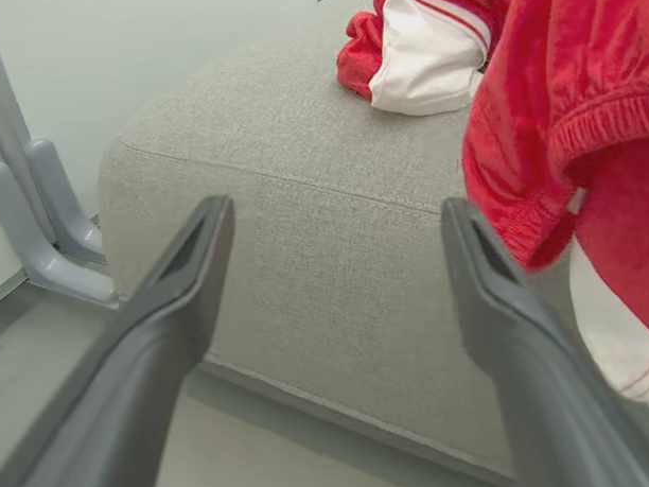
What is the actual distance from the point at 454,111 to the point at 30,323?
2.110 feet

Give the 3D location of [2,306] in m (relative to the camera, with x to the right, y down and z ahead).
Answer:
(-0.467, 0.091, 0.758)

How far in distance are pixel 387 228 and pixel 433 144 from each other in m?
0.076

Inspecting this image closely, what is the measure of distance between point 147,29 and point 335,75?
48.0cm

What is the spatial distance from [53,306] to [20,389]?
14.1cm

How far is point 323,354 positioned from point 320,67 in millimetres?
267

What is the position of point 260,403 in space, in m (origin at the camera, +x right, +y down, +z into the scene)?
(-0.073, 0.181, 0.613)

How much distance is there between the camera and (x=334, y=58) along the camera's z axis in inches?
19.71

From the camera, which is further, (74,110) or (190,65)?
(190,65)

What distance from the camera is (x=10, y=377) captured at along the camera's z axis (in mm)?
659

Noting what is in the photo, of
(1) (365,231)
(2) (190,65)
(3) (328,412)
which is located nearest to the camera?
(1) (365,231)

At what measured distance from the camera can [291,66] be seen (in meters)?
0.499

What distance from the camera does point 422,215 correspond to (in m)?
0.361

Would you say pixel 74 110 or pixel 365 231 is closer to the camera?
pixel 365 231

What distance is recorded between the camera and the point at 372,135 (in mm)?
404

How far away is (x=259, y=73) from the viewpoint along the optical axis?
0.497 meters

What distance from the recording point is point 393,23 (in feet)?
1.257

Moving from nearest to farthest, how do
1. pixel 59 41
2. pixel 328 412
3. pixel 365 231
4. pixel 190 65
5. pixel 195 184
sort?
1. pixel 365 231
2. pixel 195 184
3. pixel 328 412
4. pixel 59 41
5. pixel 190 65

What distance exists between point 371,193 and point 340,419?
234mm

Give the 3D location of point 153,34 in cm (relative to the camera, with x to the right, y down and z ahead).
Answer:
(-28.1, -34.2, 81.8)

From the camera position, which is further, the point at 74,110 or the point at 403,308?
the point at 74,110

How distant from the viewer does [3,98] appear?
2.038 feet

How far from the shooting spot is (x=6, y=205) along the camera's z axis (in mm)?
650
